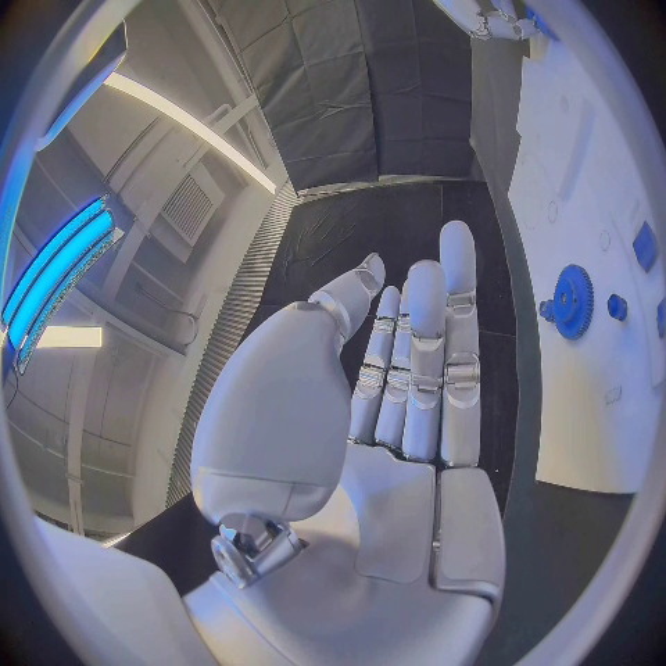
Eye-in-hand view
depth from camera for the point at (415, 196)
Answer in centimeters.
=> 92.7 cm.
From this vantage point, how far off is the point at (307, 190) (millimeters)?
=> 1263 mm.
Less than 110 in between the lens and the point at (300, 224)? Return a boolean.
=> True
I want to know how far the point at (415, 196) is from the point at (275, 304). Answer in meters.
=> 0.933 m.
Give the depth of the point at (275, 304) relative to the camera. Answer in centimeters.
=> 97.3 cm.
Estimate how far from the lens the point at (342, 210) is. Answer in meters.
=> 1.084 m.
